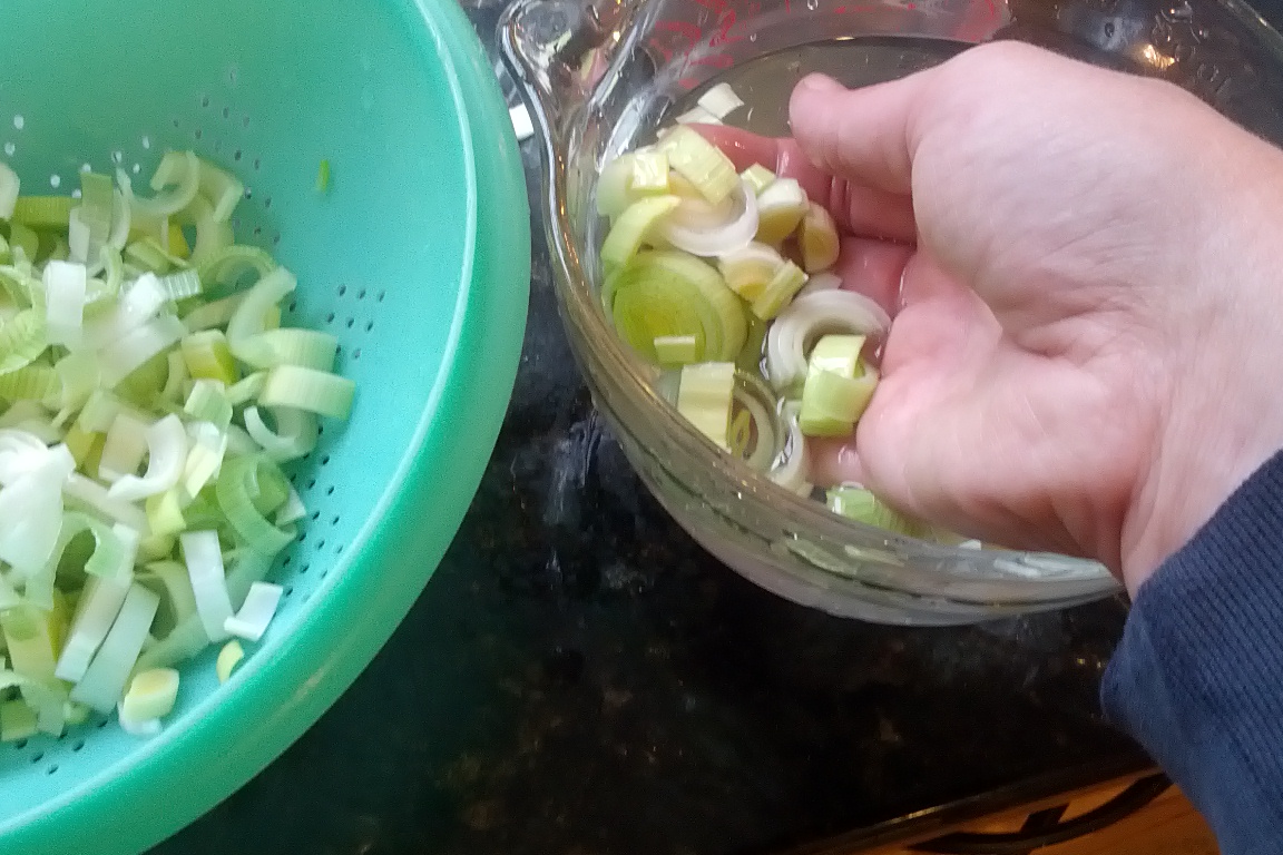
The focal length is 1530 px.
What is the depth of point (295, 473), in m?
0.343
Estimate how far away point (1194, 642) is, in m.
0.273
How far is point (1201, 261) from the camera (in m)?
0.300
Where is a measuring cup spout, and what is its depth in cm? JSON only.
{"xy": [568, 46], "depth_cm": 34.6}
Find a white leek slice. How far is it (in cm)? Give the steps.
Position in the image: (97, 611)
Endpoints: (65, 680), (134, 532)
Size in the image = sqrt((134 - 65)^2 + (680 - 532)^2) = 163 px
Real size: about 3.5 cm
Depth = focal length * real size / size in the image = 1530 * 3.5 / 163 = 32.9 cm
